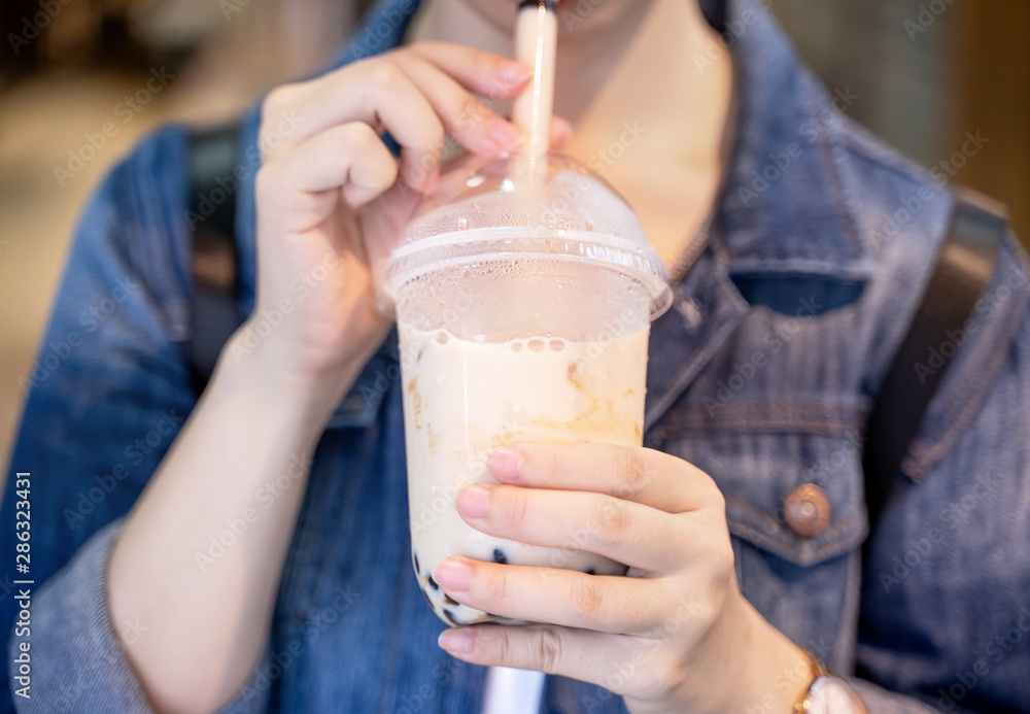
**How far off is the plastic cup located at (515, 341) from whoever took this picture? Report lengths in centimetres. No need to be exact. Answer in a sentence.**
Along the camera's viewing axis, the plastic cup located at (515, 341) is 30 cm out.

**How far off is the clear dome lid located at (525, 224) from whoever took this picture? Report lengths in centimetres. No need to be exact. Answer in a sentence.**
Along the camera's viewing axis, the clear dome lid located at (525, 224) is 30 cm out.

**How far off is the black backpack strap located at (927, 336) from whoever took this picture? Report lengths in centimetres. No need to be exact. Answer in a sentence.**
Along the camera's viewing axis, the black backpack strap located at (927, 336) is 40 cm out.

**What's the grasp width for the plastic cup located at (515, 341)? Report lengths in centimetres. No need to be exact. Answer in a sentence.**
A grasp on the plastic cup located at (515, 341) requires a jaw opening of about 9 cm.

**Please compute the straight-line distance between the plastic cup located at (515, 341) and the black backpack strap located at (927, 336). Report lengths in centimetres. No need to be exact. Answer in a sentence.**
The segment joining the plastic cup located at (515, 341) and the black backpack strap located at (927, 336) has a length of 20 cm.

